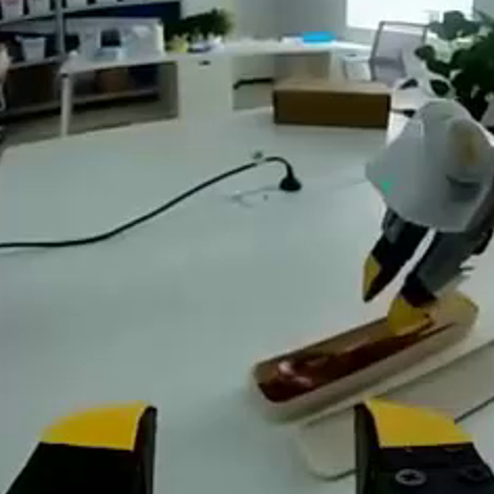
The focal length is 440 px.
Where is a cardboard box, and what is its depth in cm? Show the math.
Position in the image: (302, 103)
Opposite edges: (274, 100), (387, 105)
Span in pixels = √((387 − 274)² + (105 − 100)²) = 113 px
Real span ≈ 29.0 cm
Depth = focal length × real span ÷ span in pixels = 440 × 29.0 ÷ 113 = 112.9 cm
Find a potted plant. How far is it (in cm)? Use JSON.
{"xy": [488, 57], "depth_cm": 96.6}
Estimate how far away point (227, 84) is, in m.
3.132
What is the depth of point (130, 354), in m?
0.394
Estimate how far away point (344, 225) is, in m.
0.635
